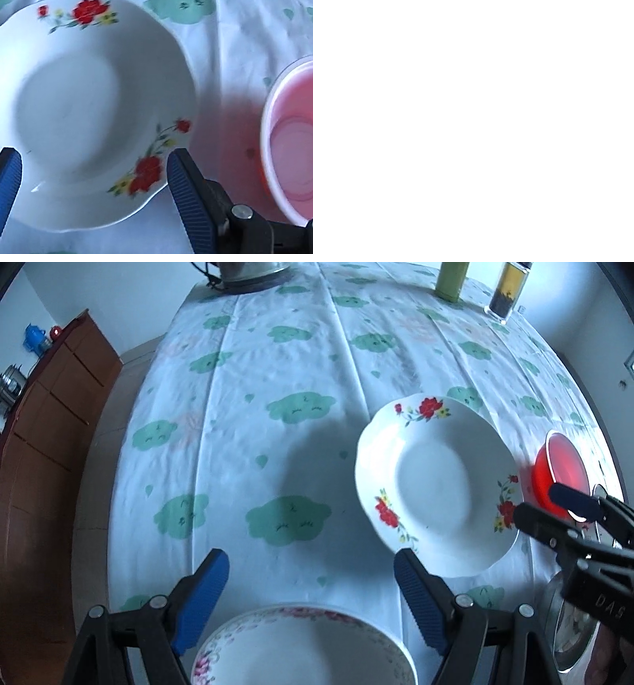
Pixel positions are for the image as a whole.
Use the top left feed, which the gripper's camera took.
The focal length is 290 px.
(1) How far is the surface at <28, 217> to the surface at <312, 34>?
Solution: Looks like 10.9 inches.
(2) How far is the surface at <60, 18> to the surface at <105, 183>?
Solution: Looks like 5.2 inches.
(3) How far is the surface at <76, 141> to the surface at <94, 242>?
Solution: Looks like 2.9 inches.
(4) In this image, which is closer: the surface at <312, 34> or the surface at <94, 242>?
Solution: I'd say the surface at <94, 242>.
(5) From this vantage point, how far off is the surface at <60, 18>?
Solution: It's 8.3 inches away.
